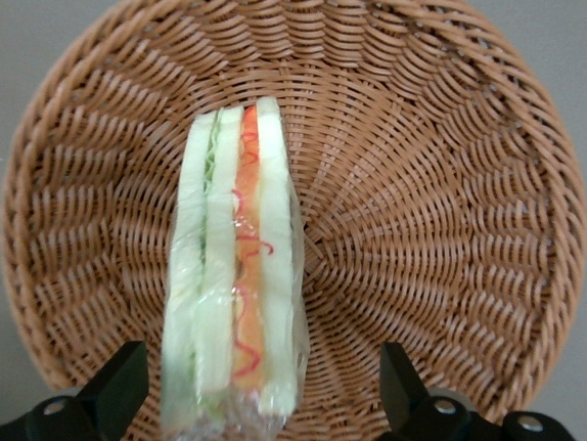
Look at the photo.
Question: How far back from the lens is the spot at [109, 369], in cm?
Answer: 13

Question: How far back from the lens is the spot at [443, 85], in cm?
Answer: 20

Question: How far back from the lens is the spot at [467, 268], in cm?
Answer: 24

